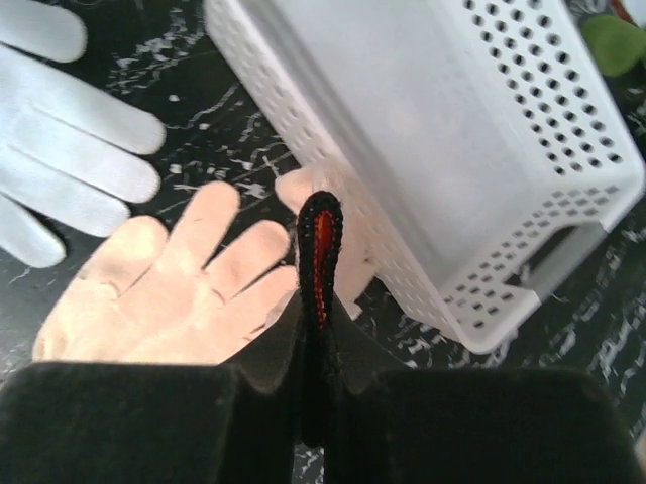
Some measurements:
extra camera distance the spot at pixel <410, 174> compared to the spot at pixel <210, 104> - 4.7 cm
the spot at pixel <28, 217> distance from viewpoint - 23.6 cm
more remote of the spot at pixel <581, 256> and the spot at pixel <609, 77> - The spot at pixel <609, 77>
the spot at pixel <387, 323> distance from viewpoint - 32.0 cm
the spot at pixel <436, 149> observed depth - 33.2 cm
